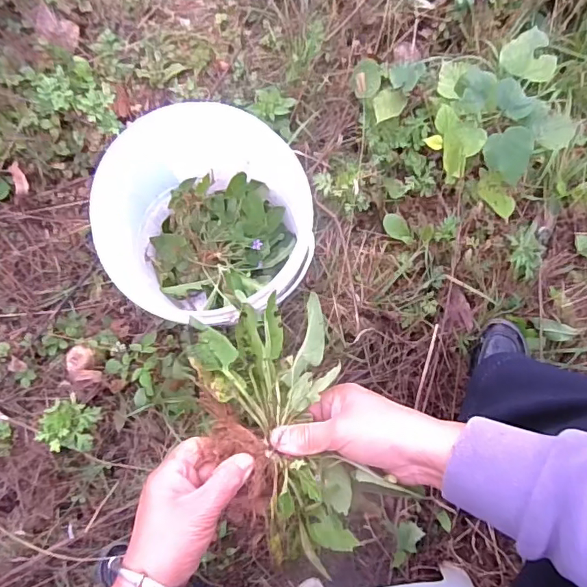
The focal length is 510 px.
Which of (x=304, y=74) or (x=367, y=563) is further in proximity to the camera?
(x=304, y=74)

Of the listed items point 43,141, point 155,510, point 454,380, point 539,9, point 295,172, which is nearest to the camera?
point 155,510

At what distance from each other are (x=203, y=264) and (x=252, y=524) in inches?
16.62

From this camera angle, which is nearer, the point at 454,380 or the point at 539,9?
the point at 454,380

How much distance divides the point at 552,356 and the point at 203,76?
0.801m

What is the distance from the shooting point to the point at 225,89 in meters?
1.009

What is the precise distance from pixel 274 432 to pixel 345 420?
57 millimetres

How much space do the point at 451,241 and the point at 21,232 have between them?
0.750m

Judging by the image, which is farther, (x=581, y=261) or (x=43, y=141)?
(x=43, y=141)

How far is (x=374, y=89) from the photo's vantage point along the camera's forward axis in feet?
2.717

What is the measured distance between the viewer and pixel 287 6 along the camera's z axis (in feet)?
3.267

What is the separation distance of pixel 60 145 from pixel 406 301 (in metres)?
0.701

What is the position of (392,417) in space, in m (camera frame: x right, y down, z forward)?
(0.073, 0.093, 0.361)

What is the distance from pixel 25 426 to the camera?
2.847 feet

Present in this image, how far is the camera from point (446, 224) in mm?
837

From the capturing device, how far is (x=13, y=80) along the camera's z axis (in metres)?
1.043

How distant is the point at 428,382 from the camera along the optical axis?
0.750 meters

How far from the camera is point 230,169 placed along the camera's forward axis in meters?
0.815

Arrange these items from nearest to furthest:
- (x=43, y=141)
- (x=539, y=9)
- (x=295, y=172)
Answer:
1. (x=295, y=172)
2. (x=539, y=9)
3. (x=43, y=141)

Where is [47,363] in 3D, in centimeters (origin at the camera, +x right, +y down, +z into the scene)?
(-41.2, 12.4, 87.5)

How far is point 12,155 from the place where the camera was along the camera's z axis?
970 mm

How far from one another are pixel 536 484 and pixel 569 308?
592 mm

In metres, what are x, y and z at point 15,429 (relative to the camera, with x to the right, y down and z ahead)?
(-0.461, 0.233, 0.856)
